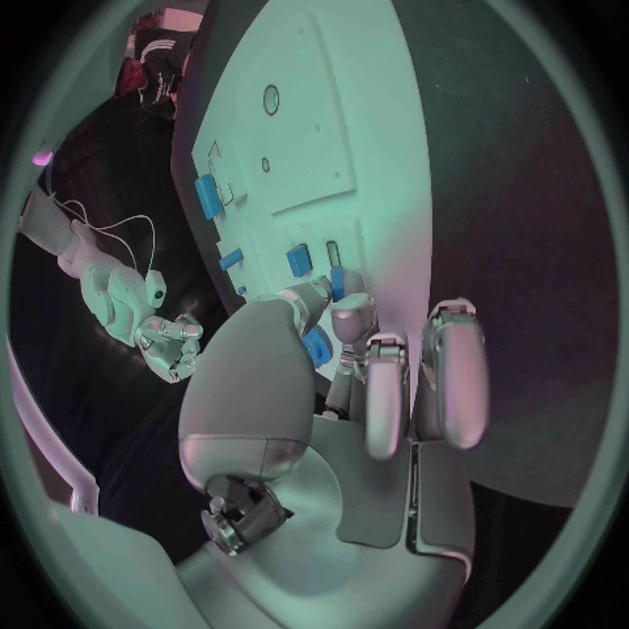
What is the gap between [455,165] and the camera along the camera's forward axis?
6.7 cm

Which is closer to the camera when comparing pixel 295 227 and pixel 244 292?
pixel 295 227

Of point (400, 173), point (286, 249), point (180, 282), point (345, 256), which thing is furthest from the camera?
point (180, 282)

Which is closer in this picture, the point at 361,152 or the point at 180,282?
the point at 361,152

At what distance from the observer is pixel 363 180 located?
0.348 ft

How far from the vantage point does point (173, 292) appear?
92.4 cm

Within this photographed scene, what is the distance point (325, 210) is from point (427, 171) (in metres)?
0.084

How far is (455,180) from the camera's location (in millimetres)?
71

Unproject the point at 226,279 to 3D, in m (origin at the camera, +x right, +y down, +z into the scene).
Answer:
(-0.262, -0.082, 0.467)

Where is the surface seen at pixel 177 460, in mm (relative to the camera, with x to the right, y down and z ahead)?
(-600, 498, 523)

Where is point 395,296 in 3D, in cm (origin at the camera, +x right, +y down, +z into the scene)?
(6.3, -1.2, 13.7)

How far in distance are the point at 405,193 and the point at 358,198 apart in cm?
3.5

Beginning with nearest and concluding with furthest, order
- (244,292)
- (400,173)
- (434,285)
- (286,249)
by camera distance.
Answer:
(400,173), (434,285), (286,249), (244,292)

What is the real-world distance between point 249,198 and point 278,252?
70 mm

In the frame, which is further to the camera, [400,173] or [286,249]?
[286,249]

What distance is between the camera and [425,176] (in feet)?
0.264

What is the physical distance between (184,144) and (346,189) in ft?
1.414

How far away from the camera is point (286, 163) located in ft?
0.429

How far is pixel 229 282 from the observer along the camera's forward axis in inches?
17.97

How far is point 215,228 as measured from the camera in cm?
35.0

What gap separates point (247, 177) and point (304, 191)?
10.0 centimetres

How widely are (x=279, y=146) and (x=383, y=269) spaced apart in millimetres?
122

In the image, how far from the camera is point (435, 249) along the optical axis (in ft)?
0.323
